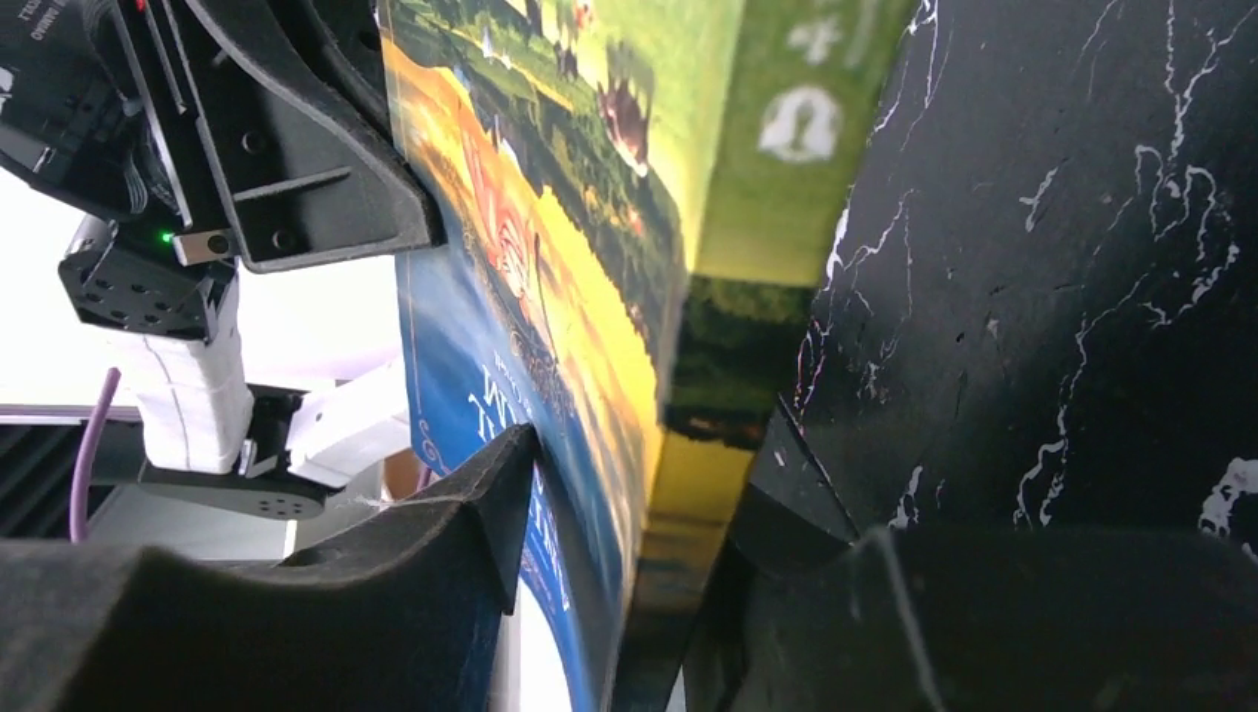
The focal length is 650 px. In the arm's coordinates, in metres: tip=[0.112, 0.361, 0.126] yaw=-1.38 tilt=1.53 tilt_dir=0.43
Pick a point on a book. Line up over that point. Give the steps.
Book: pixel (631, 134)
Spot straight below the gripper: (1018, 457)
Offset right in the picture ≈ 0.094 m (measured parallel to the ground, though from here the point appears left of the landing spot)
Offset up in the picture ≈ -0.002 m
Picture right, in the arm's axes = (cos(yaw), sin(yaw)) = (cos(-1.38), sin(-1.38)) = (0.190, -0.982)
Picture up, in the arm's axes = (-sin(yaw), cos(yaw)) = (0.982, 0.190)
Move = offset right × picture right + offset up × picture up = 0.094 × (0.190, -0.982) + (-0.002) × (0.982, 0.190) = (0.016, -0.093) m
Target = tip + move = (0.112, 0.361) + (0.016, -0.093) = (0.128, 0.268) m
Length of the move = √(0.016² + (-0.093)²) = 0.094 m
Already lined up (within 0.02 m)? 0.094 ≥ 0.02, so no
